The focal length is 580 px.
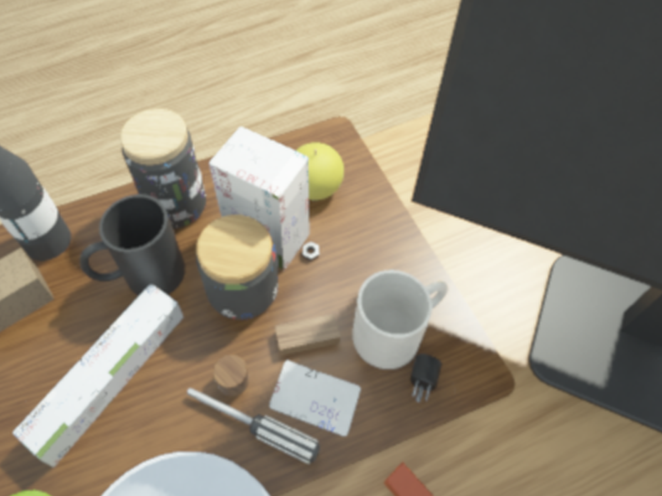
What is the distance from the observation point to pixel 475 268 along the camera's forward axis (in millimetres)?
729

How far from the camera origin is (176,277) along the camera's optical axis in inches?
26.84

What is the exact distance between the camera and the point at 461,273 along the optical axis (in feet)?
2.378

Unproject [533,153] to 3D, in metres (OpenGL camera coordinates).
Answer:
(0.170, 0.081, -0.503)

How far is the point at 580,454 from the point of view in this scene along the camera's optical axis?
24.69 inches

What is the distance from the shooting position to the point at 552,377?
655 millimetres

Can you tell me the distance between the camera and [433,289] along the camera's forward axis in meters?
0.622

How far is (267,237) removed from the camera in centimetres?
61.9

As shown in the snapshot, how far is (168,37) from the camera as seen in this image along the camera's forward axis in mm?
2243

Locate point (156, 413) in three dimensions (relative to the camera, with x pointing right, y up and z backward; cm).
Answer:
(-18.8, -17.6, -62.3)

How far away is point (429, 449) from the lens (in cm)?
62.2

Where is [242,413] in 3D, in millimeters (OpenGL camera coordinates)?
(-94, -171, -616)
